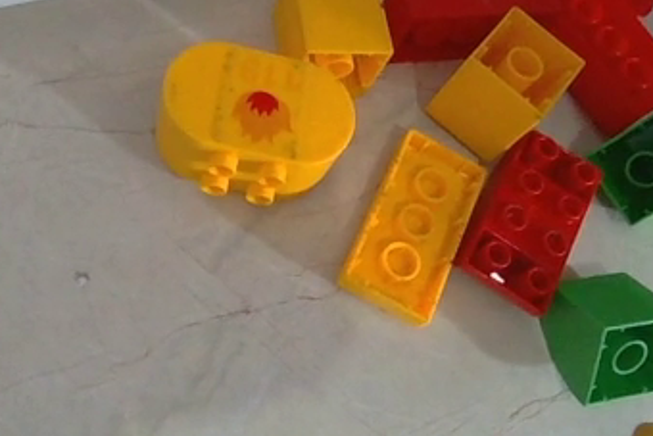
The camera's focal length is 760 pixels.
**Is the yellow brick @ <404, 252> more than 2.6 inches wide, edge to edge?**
Nope

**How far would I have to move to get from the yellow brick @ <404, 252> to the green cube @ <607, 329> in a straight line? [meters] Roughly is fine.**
0.07 meters

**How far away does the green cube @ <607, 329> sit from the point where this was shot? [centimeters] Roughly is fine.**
24 centimeters

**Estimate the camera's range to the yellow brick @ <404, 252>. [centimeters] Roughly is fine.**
25 centimeters

